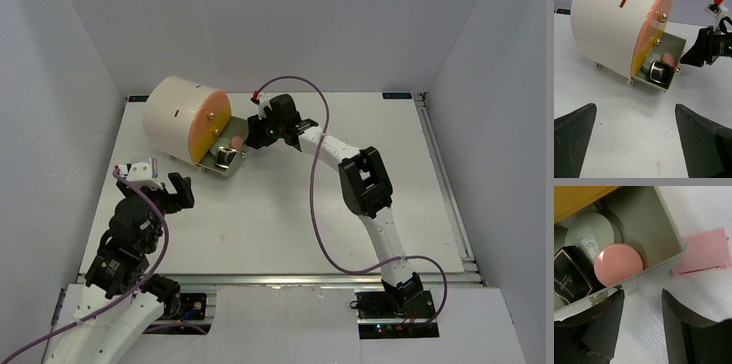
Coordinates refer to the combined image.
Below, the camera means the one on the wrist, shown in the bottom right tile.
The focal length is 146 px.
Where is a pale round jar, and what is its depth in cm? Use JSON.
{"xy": [589, 230], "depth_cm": 18.0}
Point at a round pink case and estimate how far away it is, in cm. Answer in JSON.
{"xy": [618, 264], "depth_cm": 16.5}
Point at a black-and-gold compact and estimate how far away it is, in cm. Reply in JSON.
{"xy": [567, 275], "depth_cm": 17.1}
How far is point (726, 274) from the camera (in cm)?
18.4
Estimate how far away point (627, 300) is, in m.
0.221
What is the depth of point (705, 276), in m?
0.191
